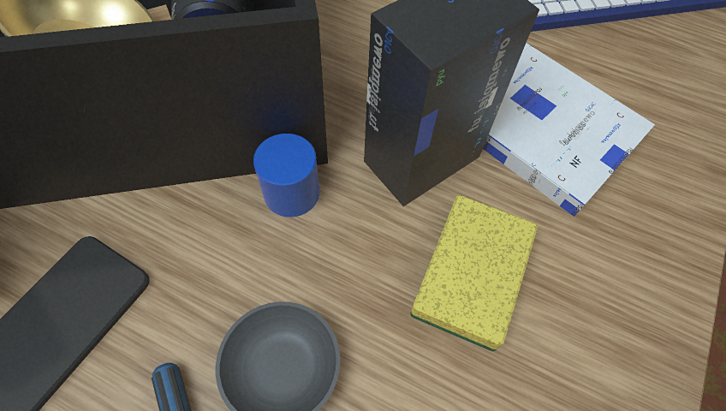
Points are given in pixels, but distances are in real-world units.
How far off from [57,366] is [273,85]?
26.3cm

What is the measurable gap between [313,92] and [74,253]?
0.241 metres

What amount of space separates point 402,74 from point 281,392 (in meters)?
0.245

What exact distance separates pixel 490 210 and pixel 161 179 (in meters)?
0.291

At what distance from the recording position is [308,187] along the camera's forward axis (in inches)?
16.25

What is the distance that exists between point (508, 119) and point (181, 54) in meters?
0.297

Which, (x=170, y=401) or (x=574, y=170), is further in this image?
(x=574, y=170)

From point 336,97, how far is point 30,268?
1.029 ft

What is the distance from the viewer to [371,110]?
1.307 feet

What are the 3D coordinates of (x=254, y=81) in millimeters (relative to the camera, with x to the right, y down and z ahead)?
(-79, -90, 361)

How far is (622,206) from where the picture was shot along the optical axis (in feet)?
1.499

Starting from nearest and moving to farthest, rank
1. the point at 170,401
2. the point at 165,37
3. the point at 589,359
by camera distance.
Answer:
the point at 165,37, the point at 170,401, the point at 589,359

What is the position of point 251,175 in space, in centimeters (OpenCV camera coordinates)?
(-10.4, -2.8, 46.3)

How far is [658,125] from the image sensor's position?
0.504m

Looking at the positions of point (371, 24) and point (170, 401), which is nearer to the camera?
point (371, 24)

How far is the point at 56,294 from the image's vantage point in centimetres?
39.6

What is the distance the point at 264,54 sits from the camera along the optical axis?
340 mm

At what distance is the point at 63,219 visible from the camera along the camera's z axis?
43.6cm

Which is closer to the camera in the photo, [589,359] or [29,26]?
[589,359]

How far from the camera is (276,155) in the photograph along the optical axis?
0.406 metres

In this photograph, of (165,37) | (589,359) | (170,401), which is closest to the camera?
(165,37)

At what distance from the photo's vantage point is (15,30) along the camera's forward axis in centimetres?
41.9

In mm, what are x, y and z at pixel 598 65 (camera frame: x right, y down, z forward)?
(256, -153, 542)
